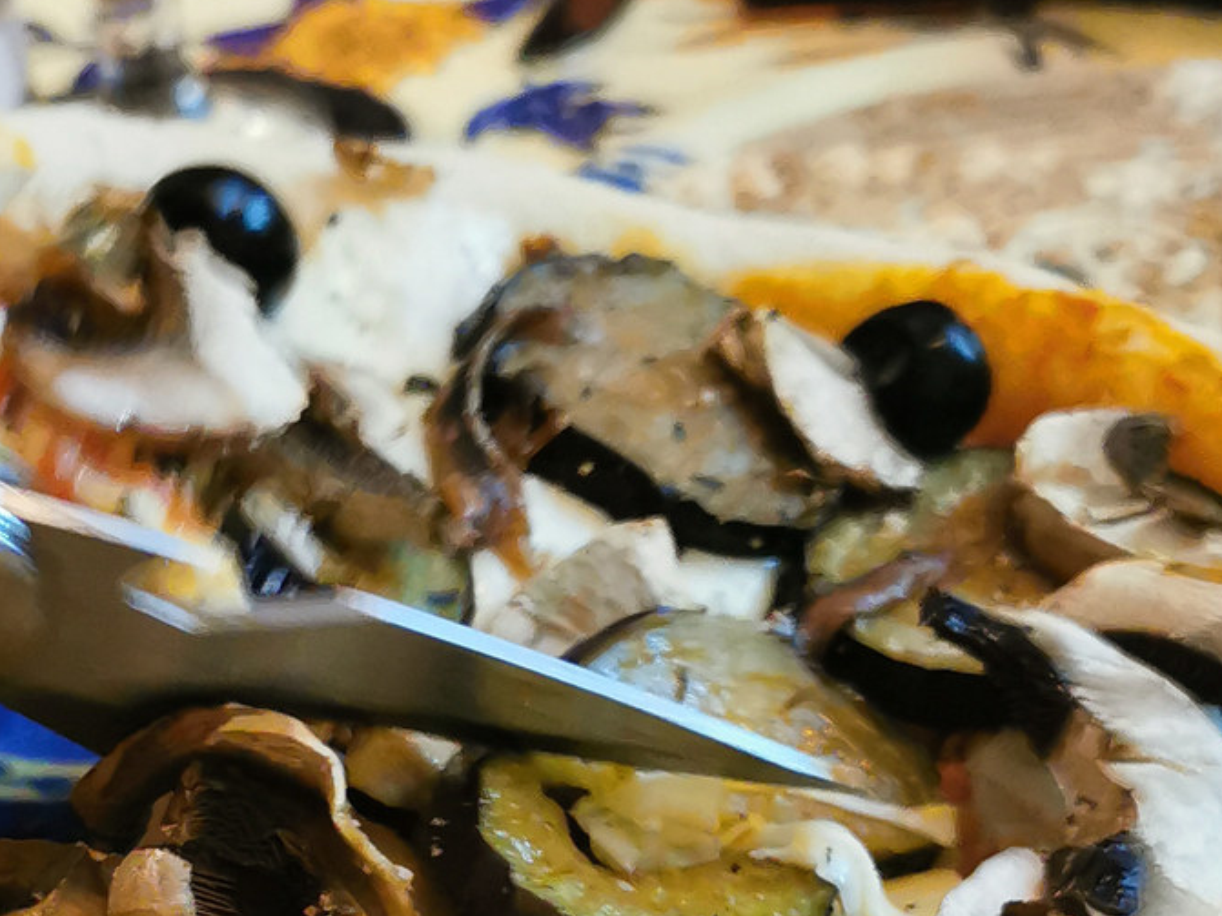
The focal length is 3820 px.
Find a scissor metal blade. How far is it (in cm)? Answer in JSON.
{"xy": [330, 665], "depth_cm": 40.5}
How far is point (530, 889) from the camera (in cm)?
41.1
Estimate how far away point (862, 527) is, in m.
0.502
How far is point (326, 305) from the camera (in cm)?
54.3
